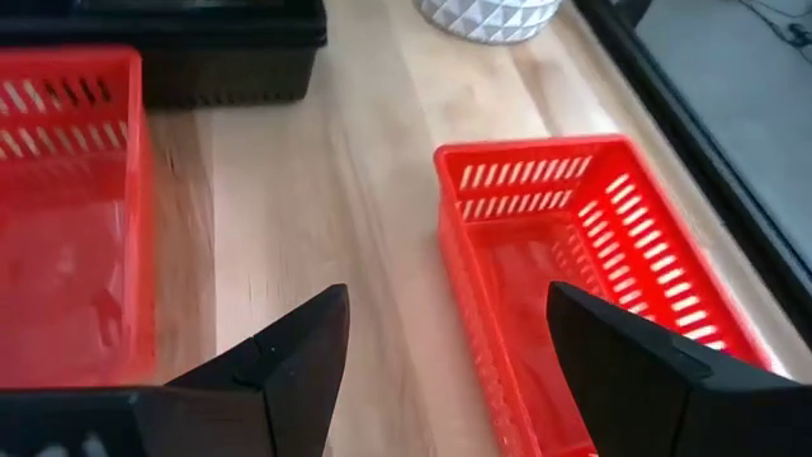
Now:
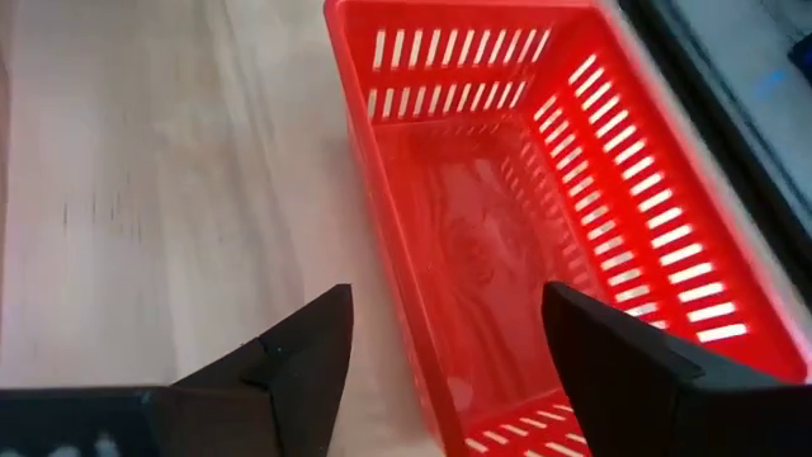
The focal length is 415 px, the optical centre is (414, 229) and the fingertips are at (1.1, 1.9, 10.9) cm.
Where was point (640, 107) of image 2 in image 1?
[656, 206]
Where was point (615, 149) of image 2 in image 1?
[639, 236]
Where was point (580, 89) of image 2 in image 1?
[613, 194]
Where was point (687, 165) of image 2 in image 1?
[692, 250]
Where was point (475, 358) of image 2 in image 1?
[538, 406]
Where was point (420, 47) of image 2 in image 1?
[495, 173]
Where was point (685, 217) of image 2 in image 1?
[693, 289]
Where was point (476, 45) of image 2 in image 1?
[535, 169]
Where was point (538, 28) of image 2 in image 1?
[582, 156]
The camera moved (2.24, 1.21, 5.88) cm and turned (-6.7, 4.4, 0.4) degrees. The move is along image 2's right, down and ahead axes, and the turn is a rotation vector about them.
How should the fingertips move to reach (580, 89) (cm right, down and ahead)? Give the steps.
Match in image 1: (613, 194)
Lens distortion: small
Without the rotation = (613, 194) rotated by (6.7, -4.4, -0.4) degrees = (578, 145)
Disparity in y = 145 − 89 = 56 px
Pixels from centre = 145 − 229 = -84 px
Depth = (focal length × move down − pixels from centre × move ahead) / disparity = (415 × 1.21 − (-84) × 5.88) / 56 = (502.15 − (-493.92)) / 56 = 996.07 / 56 = 17.8 cm
Right of the camera = (x − centre x) × depth / focal length = (580 − 414) × 17.8 / 415 = 7.1 cm
Down from the camera = (y − centre y) × depth / focal length = (89 − 229) × 17.8 / 415 = -6.0 cm
Offset = (right, down, depth) − fingertips = (7.1, -6.0, 17.8) − (1.1, 1.9, 10.9) = (6.0, -7.9, 6.9) cm
Is that point where the fingertips would close? no
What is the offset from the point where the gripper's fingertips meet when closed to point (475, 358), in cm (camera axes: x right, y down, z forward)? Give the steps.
Match in image 1: (538, 406)
Lens distortion: small
Without the rotation = (538, 406) rotated by (6.7, -4.4, -0.4) degrees = (501, 348)
Disparity in x = 501 − 475 = 26 px
Pixels from centre = 501 − 414 = 87 px
Depth = (focal length × move right − pixels from centre × move ahead) / disparity = (415 × 2.24 − 87 × 5.88) / 26 = (929.6 − 511.56) / 26 = 418.04 / 26 = 16.1 cm
Right of the camera = (x − centre x) × depth / focal length = (475 − 414) × 16.1 / 415 = 2.4 cm
Down from the camera = (y − centre y) × depth / focal length = (358 − 229) × 16.1 / 415 = 5.0 cm
Offset = (right, down, depth) − fingertips = (2.4, 5.0, 16.1) − (1.1, 1.9, 10.9) = (1.3, 3.1, 5.2) cm
Is that point where the fingertips would close? no
